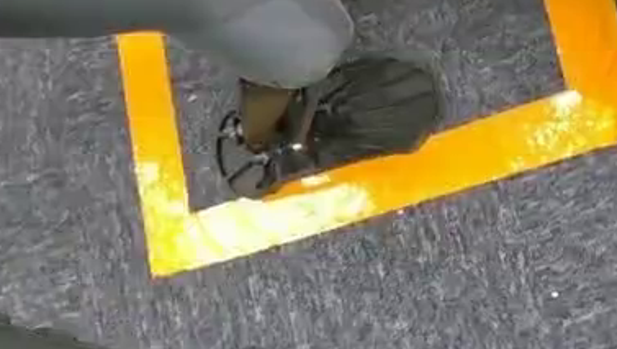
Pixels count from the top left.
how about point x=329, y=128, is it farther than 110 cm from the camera No.
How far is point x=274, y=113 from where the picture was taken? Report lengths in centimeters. 63.5 cm.
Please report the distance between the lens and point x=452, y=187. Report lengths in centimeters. 69.1 cm.
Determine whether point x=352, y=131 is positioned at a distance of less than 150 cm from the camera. Yes.
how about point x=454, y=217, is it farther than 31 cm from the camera Yes.
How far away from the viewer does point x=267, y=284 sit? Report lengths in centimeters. 75.1 cm.
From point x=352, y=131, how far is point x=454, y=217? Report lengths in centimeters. 13.4 cm.
